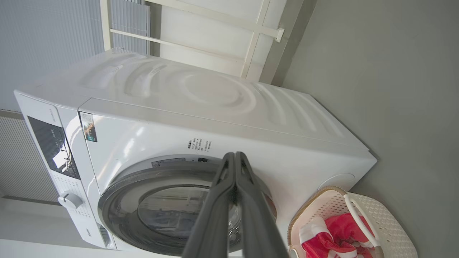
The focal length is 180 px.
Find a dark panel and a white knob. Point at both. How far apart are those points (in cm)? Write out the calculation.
Dark panel: pixel (54, 147), depth ≈ 36.2 cm
White knob: pixel (70, 200), depth ≈ 43.9 cm
Gap in the image plane ≈ 14.4 cm
Depth gap = 43.9 - 36.2 = 7.7 cm
Distance = sqrt(gap in the image plane^2 + depth gap^2) = sqrt(14.4^2 + 7.7^2) = 16.3 cm
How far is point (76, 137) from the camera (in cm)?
34.9
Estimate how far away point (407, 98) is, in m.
0.422
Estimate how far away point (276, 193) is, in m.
0.487
